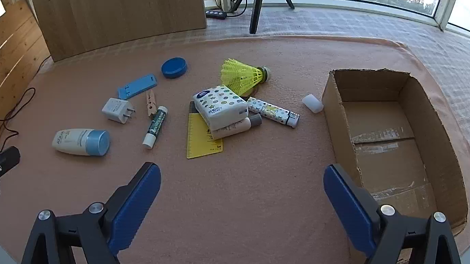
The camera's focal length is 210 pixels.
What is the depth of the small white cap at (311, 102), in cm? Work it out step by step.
Physical span ≈ 3.4 cm
Edge pixels: (305, 96), (321, 111)
Apparent span = √((321 − 305)² + (111 − 96)²) = 22 px
Distance = focal length × physical span ÷ apparent span = 210 × 3.4 ÷ 22 = 32.5 cm
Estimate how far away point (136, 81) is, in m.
0.368
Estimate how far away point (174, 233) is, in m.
0.201
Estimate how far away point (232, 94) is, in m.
0.286
